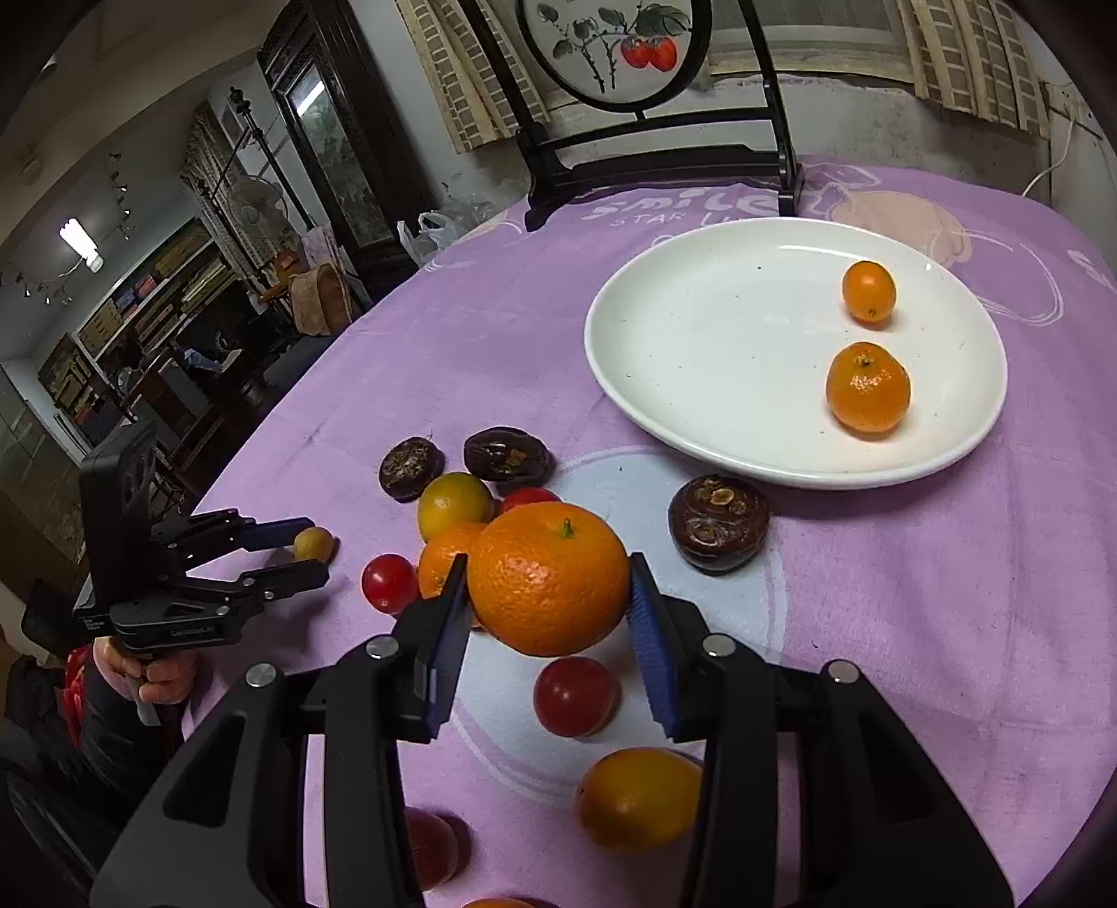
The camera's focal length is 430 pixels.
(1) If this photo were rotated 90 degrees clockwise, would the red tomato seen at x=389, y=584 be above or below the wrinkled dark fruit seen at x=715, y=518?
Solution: above
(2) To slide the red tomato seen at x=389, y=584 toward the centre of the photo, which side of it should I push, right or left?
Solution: left
